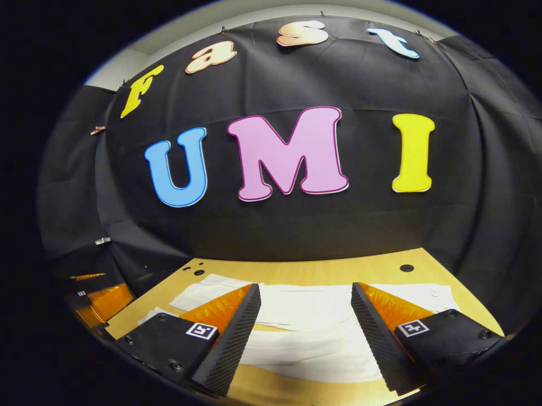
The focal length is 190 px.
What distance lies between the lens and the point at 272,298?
47.0cm

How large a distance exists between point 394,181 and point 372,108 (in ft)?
0.911

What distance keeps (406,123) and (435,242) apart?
57.1 centimetres

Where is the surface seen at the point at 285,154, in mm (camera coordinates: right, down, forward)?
(39, -162, 511)

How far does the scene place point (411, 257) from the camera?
0.515 meters

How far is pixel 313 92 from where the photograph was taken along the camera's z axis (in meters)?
0.434

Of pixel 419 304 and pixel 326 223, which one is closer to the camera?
pixel 419 304

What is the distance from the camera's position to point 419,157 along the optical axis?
424mm

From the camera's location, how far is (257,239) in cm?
65.2

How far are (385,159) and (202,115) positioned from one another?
2.033 ft

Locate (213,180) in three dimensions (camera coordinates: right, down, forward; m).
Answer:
(-0.197, -0.085, 0.591)

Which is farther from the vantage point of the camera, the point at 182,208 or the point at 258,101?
the point at 182,208

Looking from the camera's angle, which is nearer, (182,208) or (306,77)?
(306,77)

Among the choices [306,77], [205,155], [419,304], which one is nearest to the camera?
[419,304]

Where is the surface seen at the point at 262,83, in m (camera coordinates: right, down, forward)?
(-0.049, -0.424, 0.452)

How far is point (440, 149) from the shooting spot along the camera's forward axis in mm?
389

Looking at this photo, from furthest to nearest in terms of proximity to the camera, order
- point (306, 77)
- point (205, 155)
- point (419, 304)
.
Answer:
1. point (205, 155)
2. point (306, 77)
3. point (419, 304)

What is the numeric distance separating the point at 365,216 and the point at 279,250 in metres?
0.342

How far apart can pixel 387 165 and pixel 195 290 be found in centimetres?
80.2

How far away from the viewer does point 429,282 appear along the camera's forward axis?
1.109 feet

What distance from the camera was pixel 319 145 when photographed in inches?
19.07

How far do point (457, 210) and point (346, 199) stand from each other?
0.522 metres

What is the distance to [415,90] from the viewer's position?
0.337 meters
